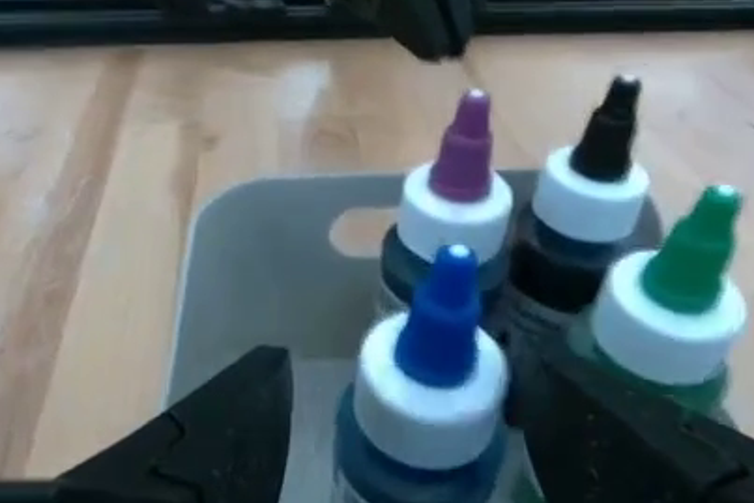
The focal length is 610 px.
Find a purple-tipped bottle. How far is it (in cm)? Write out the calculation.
Location: (459, 202)
Endpoints: (401, 201), (512, 208)
Span in the image = sqrt((512 - 401)**2 + (208 - 201)**2) = 111 px
Actual span ~ 2.6 cm
Distance from the camera = focal length * actual span / span in the image = 610 * 2.6 / 111 = 14.3 cm
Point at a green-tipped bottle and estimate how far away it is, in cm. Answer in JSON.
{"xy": [663, 330], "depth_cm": 11.9}
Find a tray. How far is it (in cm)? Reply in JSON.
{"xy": [275, 290], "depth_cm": 19.3}
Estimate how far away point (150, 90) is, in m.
0.409
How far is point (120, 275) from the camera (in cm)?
26.9
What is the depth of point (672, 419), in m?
0.073
